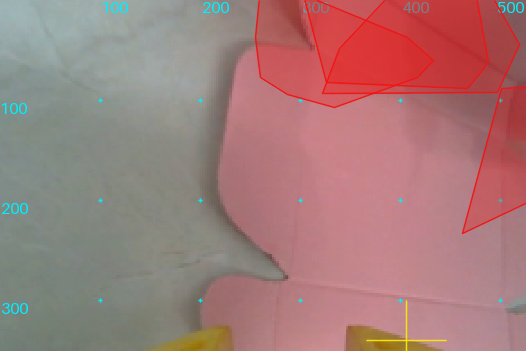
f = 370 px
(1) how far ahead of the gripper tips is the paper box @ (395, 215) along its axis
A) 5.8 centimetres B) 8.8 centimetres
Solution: B
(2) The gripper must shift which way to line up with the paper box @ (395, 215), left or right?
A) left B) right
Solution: B
